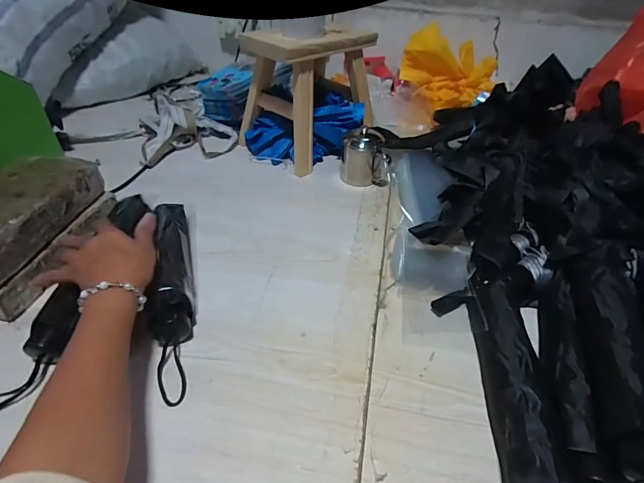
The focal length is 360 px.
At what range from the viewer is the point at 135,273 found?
1.253ft

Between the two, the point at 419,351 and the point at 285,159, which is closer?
the point at 419,351

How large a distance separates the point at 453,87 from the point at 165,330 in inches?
34.44

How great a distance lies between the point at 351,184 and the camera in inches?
28.12

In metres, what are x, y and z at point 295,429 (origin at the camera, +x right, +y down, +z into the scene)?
(-0.026, 0.186, 0.356)

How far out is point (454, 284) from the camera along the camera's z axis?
508 millimetres

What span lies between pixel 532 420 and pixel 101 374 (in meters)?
0.383

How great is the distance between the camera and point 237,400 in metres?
0.376

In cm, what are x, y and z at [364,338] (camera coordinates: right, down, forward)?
(5.2, 11.9, 44.2)

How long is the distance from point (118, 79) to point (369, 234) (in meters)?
0.794

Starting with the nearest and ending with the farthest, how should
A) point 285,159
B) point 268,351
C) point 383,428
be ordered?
point 383,428 < point 268,351 < point 285,159

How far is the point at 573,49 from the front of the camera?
0.938 metres

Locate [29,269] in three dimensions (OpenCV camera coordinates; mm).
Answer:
(-362, 35, 445)

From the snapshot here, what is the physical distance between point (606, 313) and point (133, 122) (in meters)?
0.977

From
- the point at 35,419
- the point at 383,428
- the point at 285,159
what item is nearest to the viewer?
the point at 35,419

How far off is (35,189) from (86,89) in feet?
1.770

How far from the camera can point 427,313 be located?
1.558 ft

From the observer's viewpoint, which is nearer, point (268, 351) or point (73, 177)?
point (268, 351)

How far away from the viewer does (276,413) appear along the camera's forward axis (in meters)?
0.368

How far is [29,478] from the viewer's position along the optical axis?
0.203 metres

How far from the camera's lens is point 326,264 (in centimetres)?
53.5

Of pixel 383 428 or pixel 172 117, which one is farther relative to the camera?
pixel 172 117

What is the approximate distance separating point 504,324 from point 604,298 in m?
0.111
